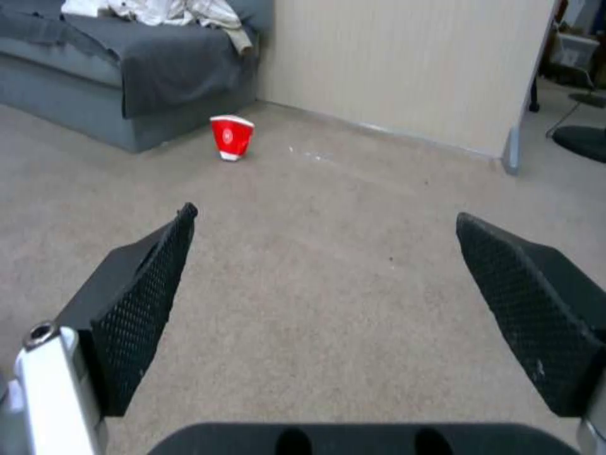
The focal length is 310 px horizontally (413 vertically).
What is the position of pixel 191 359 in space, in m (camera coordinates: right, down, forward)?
(-0.180, 0.154, 0.490)

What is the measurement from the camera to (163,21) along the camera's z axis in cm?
119.6

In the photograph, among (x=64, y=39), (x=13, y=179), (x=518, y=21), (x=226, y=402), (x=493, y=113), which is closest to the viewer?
(x=226, y=402)

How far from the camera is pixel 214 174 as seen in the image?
38.51 inches

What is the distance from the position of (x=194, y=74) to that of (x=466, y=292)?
102.7 centimetres

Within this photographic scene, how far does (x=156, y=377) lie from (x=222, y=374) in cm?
9.7

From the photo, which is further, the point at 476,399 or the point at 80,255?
the point at 80,255

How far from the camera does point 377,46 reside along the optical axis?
1.316m

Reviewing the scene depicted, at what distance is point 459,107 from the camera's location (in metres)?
1.271

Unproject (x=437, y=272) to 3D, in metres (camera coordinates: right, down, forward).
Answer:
(0.293, 0.069, 0.687)

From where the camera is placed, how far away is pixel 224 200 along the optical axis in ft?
2.861

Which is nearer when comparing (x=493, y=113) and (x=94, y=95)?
(x=94, y=95)

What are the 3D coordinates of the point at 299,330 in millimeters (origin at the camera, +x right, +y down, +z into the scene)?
(-10, 132, 547)

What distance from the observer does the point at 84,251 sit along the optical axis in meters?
0.675

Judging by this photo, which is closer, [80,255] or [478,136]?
[80,255]

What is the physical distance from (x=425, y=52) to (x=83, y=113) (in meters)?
1.309

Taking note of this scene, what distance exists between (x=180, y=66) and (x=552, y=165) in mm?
1479

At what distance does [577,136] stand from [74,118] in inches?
86.61

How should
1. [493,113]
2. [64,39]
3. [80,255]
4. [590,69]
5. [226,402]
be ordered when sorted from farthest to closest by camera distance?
[590,69]
[493,113]
[64,39]
[80,255]
[226,402]

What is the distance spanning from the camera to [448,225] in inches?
33.19

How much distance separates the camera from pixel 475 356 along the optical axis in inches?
20.41

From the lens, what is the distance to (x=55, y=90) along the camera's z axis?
1.119 m

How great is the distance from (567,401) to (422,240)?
0.745 m
